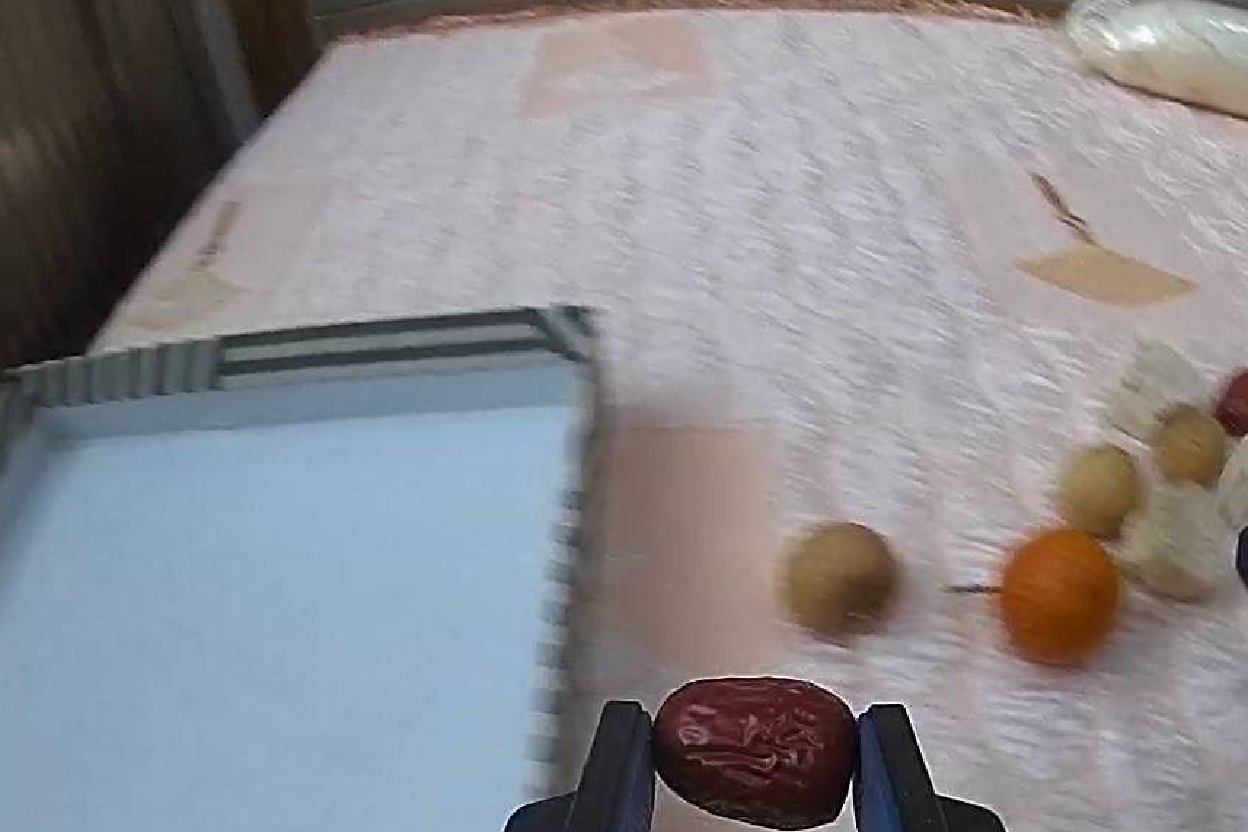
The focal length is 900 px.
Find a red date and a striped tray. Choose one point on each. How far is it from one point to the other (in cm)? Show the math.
Red date: pixel (755, 772), depth: about 11.6 cm
Striped tray: pixel (575, 500), depth: about 20.5 cm
Offset across the image: about 5.6 cm
Depth offset = 20.5 - 11.6 = 8.9 cm
Total distance = sqrt(offset across the image^2 + depth offset^2) = sqrt(5.6^2 + 8.9^2) = 10.5 cm
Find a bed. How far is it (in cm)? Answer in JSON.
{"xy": [906, 223], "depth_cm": 34.5}
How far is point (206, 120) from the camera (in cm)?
56.8
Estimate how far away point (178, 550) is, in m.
0.233
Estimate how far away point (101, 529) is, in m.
0.237
